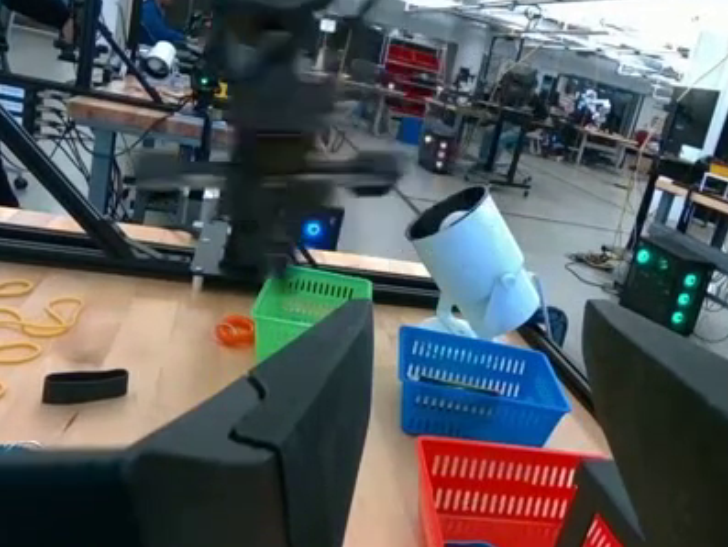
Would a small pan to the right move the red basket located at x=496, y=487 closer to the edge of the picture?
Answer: No.
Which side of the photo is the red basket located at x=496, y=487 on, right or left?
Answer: Right.
